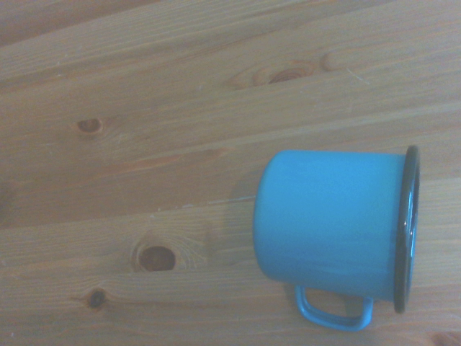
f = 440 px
| the mug span across | 8.4 cm. |
| distance camera to the mug | 23.1 cm. |
